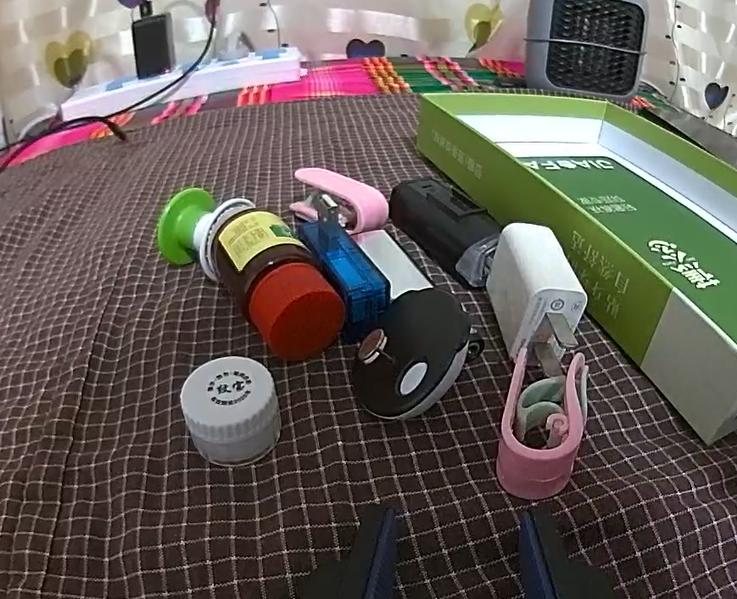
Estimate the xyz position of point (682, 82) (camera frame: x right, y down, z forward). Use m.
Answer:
(0.414, -0.325, 0.590)

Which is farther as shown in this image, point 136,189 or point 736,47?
point 736,47

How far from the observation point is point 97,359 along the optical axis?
0.576ft

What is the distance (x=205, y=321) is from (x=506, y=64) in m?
0.54

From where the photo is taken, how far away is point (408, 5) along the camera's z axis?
55.2 centimetres

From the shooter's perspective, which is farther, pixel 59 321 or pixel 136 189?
pixel 136 189

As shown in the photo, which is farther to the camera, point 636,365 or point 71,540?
point 636,365

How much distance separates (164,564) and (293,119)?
1.110 feet

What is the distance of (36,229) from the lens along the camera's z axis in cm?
26.6

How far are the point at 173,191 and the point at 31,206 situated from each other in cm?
10.0

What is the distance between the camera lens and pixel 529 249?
0.545 ft

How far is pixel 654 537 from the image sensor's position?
0.363 ft

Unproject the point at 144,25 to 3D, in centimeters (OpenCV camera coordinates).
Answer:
(-23.7, -28.7, 45.0)

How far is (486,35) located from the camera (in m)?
0.58

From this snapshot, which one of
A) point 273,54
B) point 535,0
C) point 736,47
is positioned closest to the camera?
point 535,0

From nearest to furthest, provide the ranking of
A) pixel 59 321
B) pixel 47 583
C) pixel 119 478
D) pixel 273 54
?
pixel 47 583 < pixel 119 478 < pixel 59 321 < pixel 273 54

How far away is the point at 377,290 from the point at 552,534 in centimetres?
9.9

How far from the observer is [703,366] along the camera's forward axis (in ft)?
0.43

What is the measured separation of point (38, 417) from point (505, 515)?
156 millimetres

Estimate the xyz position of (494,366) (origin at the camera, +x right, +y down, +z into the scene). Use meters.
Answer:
(0.042, 0.022, 0.167)

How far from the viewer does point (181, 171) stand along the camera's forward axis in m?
0.31

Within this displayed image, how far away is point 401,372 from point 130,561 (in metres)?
0.09

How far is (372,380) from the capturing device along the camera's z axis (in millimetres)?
150
